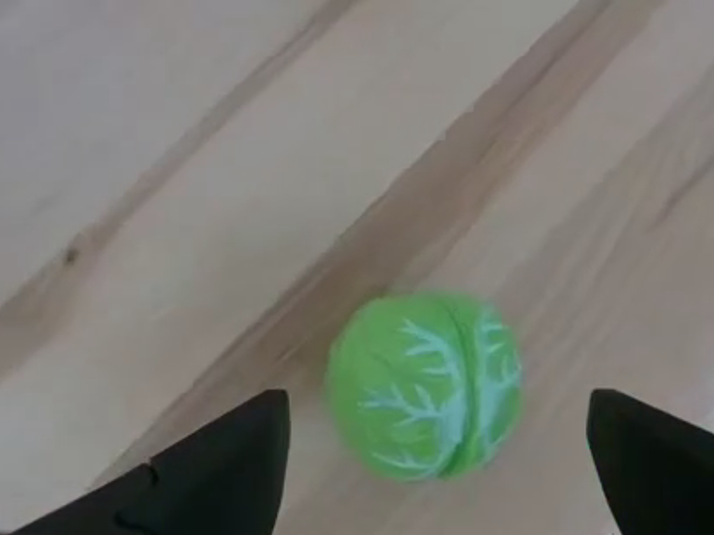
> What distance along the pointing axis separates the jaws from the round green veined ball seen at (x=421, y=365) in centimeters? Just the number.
2.4
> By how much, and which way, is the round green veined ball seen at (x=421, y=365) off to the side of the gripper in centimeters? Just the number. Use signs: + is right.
-0.4
